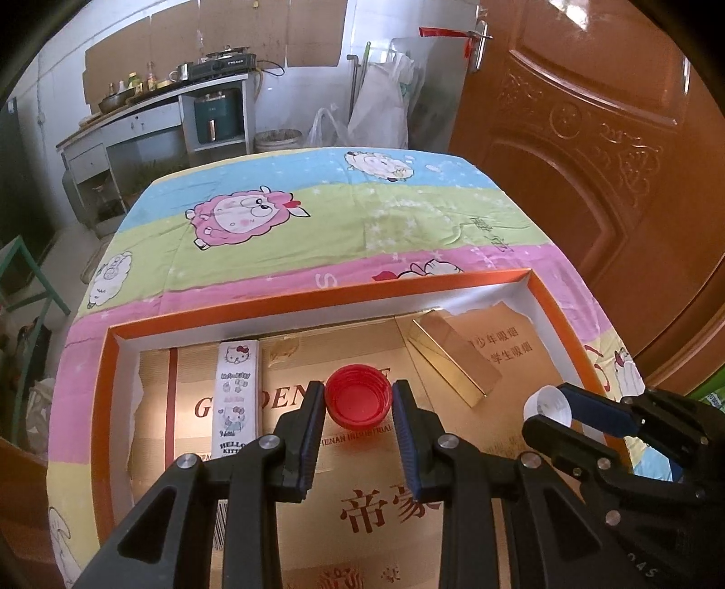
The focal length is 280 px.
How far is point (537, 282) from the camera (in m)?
0.179
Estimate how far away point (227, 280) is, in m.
0.194
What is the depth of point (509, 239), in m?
0.270
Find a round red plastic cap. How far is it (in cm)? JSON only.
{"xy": [358, 393], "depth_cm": 12.7}
